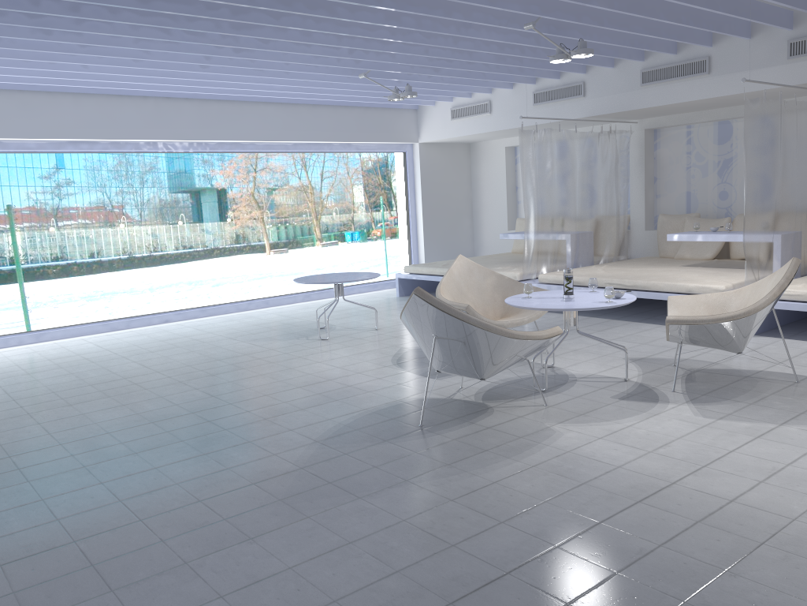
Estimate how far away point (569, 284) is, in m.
4.49
